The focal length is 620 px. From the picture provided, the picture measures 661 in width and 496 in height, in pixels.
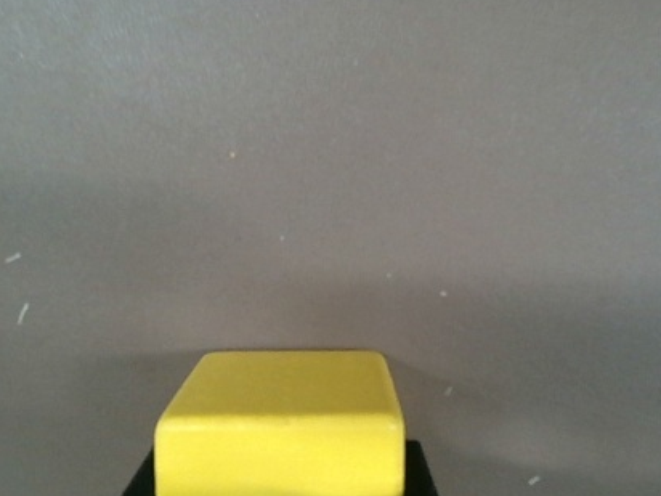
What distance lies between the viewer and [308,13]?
16.0 centimetres

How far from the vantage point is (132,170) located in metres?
0.17

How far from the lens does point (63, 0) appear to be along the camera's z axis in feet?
0.53

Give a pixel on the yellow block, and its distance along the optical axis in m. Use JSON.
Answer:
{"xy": [278, 471], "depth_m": 0.124}

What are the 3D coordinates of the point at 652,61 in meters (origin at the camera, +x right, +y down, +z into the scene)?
(0.083, -0.048, 0.158)

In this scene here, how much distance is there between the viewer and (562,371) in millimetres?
168

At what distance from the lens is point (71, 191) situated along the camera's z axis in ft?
0.55

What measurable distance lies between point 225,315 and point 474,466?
0.264 ft

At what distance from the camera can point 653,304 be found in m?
0.17

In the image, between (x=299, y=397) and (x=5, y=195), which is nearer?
(x=299, y=397)

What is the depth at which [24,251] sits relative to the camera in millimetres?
170

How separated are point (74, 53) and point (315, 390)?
10.8 centimetres

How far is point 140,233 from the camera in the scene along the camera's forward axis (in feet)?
0.55

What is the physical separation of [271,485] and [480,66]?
113 mm

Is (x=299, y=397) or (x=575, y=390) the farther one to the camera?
(x=575, y=390)

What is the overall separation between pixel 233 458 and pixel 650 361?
115 mm

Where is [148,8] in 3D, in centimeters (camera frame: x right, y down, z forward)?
(-4.8, -6.3, 16.2)

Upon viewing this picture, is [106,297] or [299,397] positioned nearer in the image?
[299,397]
